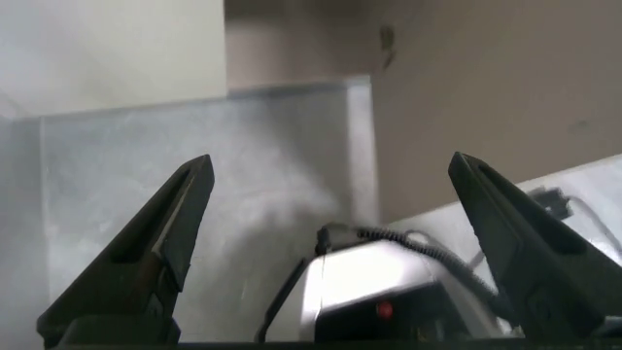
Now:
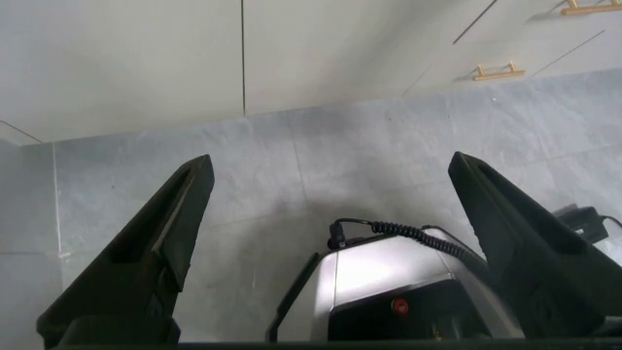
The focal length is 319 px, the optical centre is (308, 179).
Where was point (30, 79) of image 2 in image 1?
[24, 45]
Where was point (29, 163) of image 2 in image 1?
[19, 140]
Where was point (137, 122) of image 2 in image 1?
[126, 100]
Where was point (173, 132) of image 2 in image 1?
[160, 116]
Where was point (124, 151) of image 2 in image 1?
[113, 133]
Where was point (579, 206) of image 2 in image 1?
[547, 187]
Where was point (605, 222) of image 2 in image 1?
[571, 202]
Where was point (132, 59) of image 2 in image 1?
[122, 30]
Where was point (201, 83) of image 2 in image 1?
[187, 58]
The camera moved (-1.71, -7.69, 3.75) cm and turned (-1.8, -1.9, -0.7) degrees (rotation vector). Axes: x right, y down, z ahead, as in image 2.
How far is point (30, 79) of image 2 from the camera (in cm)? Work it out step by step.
Same point in image 1: (24, 45)
Lens distortion: small
Without the rotation = (24, 45) rotated by (1.8, 1.9, 0.7) degrees = (40, 34)
Parallax in y = 34 − 79 = -45 px
Pixels from centre = 34 − 179 = -145 px
Depth = (focal length × move down − pixels from centre × move ahead) / parallax = (319 × (-7.69) − (-145) × 3.75) / (-45) = (-2453.11 − (-543.75)) / (-45) = -1909.36 / (-45) = 42.4 cm
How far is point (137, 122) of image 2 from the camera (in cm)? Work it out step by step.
Same point in image 1: (126, 100)
Lens distortion: small
Without the rotation = (126, 100) rotated by (1.8, 1.9, 0.7) degrees = (139, 89)
Parallax in y = 89 − 122 = -33 px
Pixels from centre = 89 − 179 = -90 px
Depth = (focal length × move down − pixels from centre × move ahead) / parallax = (319 × (-7.69) − (-90) × 3.75) / (-33) = (-2453.11 − (-337.5)) / (-33) = -2115.61 / (-33) = 64.1 cm
